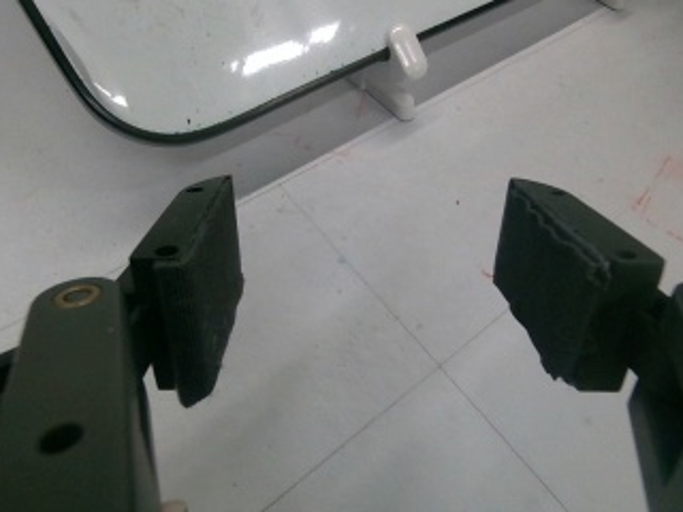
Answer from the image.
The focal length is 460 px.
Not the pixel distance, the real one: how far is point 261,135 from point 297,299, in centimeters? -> Approximately 8.1 centimeters
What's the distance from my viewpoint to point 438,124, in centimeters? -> Approximately 21.3 centimeters
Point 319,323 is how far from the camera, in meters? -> Approximately 0.157 meters
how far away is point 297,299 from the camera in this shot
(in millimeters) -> Approximately 161 millimeters
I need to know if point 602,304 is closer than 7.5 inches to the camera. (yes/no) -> Yes
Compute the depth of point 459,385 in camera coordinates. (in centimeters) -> Approximately 14.9 centimeters
